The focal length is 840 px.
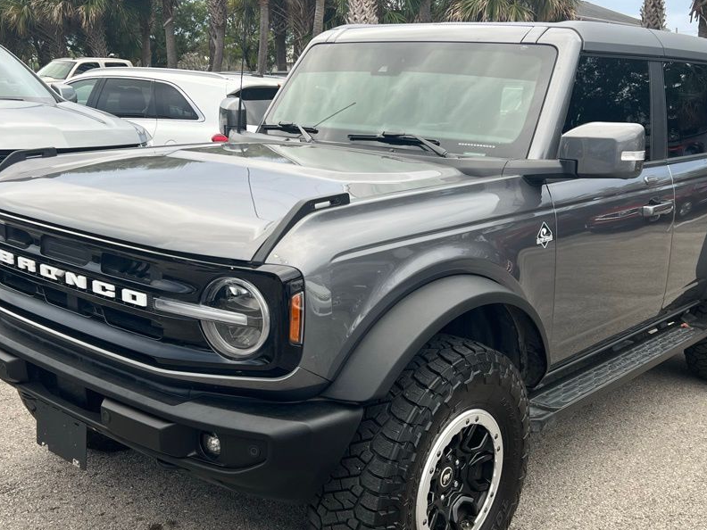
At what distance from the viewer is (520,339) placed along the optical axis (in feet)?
10.3

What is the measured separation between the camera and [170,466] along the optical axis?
2616mm

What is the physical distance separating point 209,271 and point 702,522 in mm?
2307

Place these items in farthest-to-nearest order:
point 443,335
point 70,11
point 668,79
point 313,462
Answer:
point 70,11
point 668,79
point 443,335
point 313,462

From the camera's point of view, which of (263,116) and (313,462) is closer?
(313,462)

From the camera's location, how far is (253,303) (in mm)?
2327

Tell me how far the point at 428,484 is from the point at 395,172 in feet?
3.59

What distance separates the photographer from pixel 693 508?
3.46 metres

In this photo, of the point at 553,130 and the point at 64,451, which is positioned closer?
the point at 64,451

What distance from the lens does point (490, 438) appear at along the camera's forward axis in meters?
2.85

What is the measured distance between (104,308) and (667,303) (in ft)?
9.10

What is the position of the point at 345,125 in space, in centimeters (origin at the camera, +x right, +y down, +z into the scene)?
(-3, -62, 376)

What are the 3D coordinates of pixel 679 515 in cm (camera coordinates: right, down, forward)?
(134, 103, 340)

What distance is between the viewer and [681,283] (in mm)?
4207

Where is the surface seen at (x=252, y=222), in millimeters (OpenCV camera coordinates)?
(-284, -118, 2381)

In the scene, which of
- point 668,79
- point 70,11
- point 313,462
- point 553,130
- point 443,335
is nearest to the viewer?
point 313,462

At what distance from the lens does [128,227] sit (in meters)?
2.51

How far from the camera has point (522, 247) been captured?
305cm

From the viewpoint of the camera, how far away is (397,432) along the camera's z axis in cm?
249

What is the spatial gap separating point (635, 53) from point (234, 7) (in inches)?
1043

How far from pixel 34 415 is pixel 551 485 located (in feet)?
6.99

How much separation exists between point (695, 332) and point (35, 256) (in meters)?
3.31
